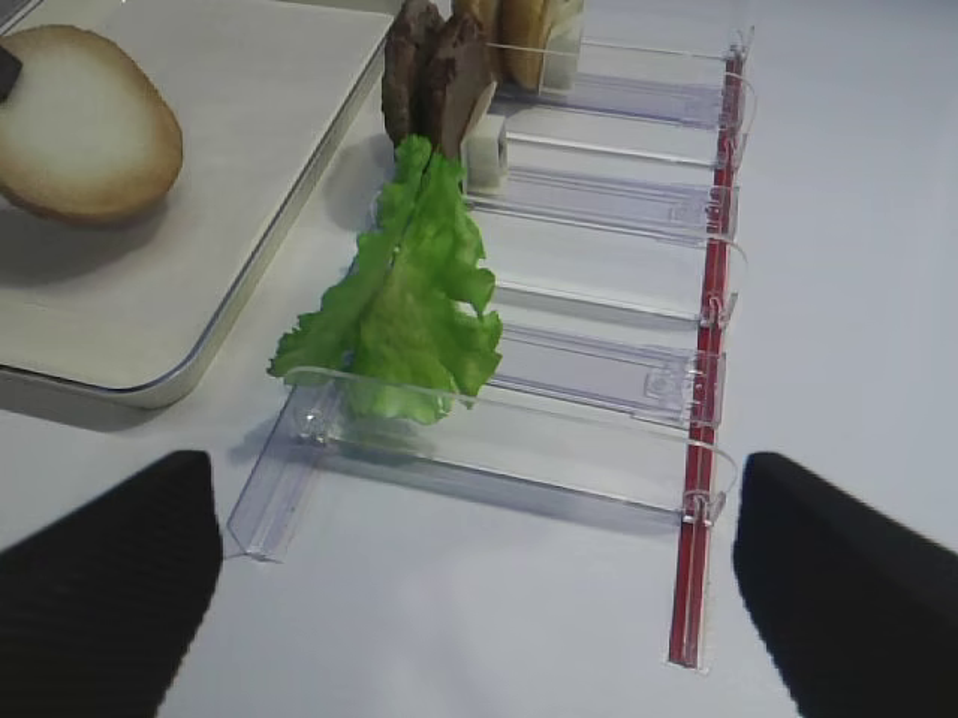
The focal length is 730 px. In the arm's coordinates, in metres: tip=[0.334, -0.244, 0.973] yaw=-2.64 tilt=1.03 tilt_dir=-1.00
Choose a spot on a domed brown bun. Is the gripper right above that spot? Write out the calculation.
Domed brown bun: pixel (92, 138)
Spot straight below the gripper: (532, 691)
Gap right in the image ≈ -0.193 m
Gap up in the image ≈ 0.229 m
Image right, in the arm's axes = (cos(yaw), sin(yaw)) = (cos(-2.64), sin(-2.64)) = (-0.877, -0.481)
Image up, in the arm's axes = (-sin(yaw), cos(yaw)) = (0.481, -0.877)
Move = gap right * image right + gap up * image up = -0.193 * (-0.877, -0.481) + 0.229 * (0.481, -0.877) = (0.279, -0.108) m
Goal = tip + move = (0.334, -0.244) + (0.279, -0.108) = (0.613, -0.352) m
Distance to move = sqrt(0.279^2 + (-0.108)^2) = 0.299 m
Lined up (within 0.02 m)? 0.299 >= 0.02, so no
